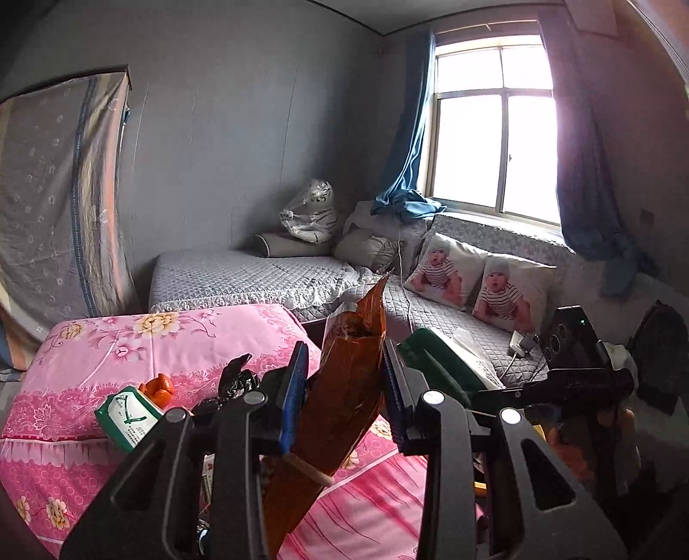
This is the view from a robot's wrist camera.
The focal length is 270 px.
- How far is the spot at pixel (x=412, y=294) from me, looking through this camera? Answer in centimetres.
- 142.2 centimetres
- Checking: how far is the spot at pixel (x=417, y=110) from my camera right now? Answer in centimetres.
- 170.5 centimetres
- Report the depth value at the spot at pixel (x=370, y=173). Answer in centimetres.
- 251.5 centimetres
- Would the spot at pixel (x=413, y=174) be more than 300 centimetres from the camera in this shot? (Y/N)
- N
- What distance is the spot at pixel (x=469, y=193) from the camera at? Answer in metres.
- 1.918 metres
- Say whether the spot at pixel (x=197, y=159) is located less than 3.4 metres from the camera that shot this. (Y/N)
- Y
